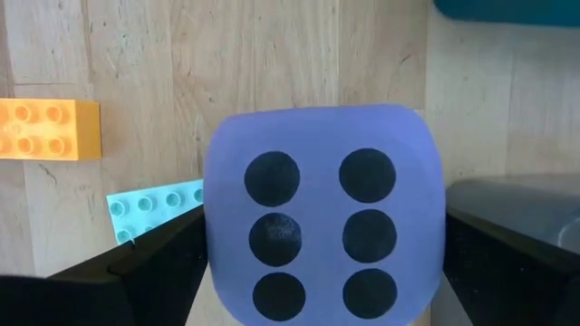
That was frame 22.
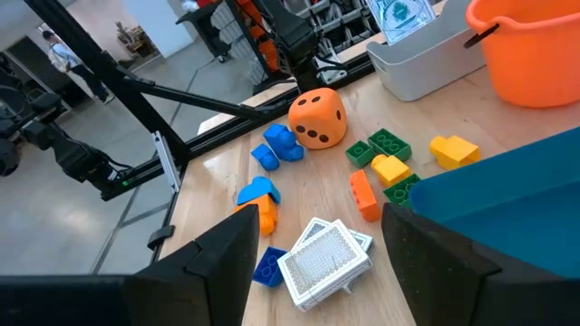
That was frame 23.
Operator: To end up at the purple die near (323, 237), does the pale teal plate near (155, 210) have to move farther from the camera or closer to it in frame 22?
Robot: Closer.
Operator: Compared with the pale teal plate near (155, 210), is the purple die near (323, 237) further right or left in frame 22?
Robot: Right.
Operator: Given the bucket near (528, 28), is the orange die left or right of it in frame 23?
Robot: Left.
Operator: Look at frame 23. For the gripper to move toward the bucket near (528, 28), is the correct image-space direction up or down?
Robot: Up.
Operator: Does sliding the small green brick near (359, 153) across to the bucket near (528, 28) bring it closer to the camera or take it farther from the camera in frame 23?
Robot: Closer.
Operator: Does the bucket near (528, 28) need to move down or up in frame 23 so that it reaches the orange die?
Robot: Down.
